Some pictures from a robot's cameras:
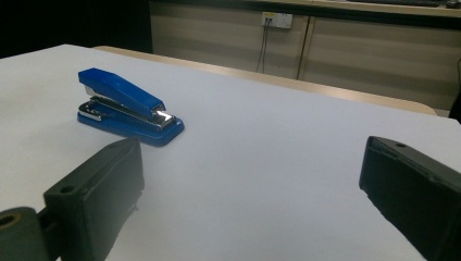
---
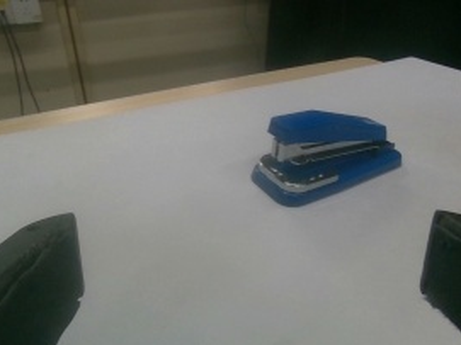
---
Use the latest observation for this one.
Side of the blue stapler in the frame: right.
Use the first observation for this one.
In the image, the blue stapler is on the left.
